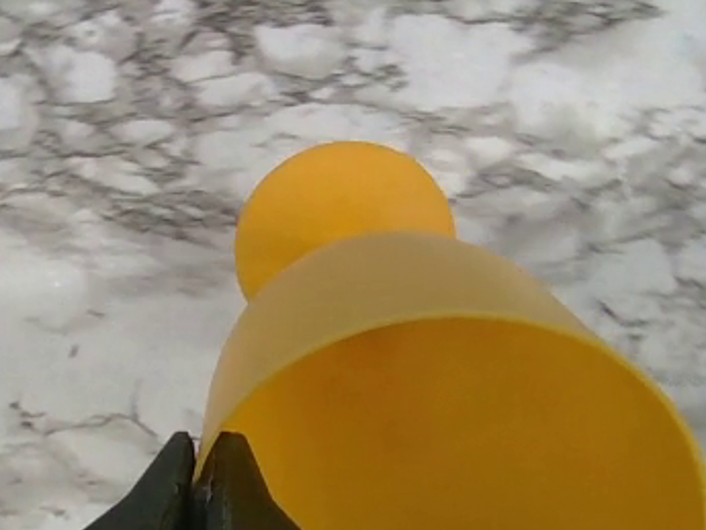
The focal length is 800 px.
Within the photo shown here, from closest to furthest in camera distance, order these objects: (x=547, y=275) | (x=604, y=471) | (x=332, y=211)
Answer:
(x=604, y=471), (x=332, y=211), (x=547, y=275)

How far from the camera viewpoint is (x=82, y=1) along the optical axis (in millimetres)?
332

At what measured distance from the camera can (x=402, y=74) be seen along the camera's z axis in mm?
367

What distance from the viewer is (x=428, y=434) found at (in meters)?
0.191

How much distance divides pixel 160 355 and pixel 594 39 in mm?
240

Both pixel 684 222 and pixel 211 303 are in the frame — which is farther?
pixel 684 222

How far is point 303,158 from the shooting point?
0.268 m

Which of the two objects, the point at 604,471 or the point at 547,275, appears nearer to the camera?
the point at 604,471

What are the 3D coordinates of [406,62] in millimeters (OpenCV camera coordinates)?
(22, -87, 367)

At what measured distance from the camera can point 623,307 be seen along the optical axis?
1.307 ft

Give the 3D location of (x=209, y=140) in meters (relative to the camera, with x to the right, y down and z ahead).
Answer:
(-0.062, -0.053, 0.348)

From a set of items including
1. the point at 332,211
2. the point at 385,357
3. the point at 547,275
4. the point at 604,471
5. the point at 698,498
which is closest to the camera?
the point at 698,498

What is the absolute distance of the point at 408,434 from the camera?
0.631 ft

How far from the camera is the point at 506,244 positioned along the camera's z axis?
38.3cm

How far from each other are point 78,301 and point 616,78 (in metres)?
0.261

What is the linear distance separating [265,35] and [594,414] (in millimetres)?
245

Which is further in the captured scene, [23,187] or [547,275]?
[547,275]

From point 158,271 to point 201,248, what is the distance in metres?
0.021

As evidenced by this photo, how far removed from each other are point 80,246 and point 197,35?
4.02 inches

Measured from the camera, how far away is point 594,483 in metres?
0.156

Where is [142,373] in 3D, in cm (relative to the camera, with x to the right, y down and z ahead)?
(-9.4, 4.8, 34.6)

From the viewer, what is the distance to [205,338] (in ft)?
1.156

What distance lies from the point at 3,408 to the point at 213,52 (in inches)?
7.06
